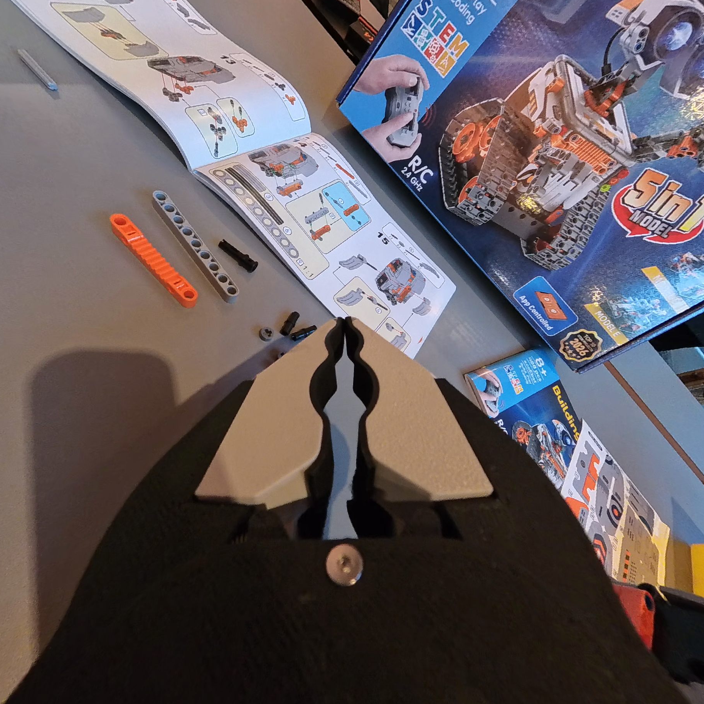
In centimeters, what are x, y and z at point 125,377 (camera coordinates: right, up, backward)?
(-9.9, -1.1, -13.5)

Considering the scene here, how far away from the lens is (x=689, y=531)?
32.3 cm

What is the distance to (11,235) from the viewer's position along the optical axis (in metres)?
0.133

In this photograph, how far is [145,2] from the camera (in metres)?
0.223

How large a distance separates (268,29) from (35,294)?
1.094 feet

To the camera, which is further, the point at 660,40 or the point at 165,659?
the point at 660,40

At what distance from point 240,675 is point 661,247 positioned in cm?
32.9

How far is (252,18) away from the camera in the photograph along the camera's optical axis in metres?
0.286

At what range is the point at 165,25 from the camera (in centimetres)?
22.4

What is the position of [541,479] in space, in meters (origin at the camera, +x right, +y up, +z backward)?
(0.041, -0.028, -0.068)

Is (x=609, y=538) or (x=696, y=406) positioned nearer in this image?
(x=609, y=538)

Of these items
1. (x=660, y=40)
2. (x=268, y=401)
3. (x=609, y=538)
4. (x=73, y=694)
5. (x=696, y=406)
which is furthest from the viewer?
(x=696, y=406)

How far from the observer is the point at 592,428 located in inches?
12.11

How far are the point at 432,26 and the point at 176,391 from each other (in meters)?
0.298

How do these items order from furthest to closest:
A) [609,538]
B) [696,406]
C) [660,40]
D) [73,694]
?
[696,406]
[609,538]
[660,40]
[73,694]

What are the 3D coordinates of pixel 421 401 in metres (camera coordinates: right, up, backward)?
(0.020, -0.014, -0.089)

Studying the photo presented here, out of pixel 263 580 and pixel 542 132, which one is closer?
pixel 263 580

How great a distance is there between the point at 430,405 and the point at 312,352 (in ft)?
0.146

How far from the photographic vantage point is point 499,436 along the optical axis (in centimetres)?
7.8

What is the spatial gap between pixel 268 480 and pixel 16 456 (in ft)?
0.362

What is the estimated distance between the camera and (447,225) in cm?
27.0

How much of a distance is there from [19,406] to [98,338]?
0.035 m

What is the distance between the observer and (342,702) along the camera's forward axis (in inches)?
1.50
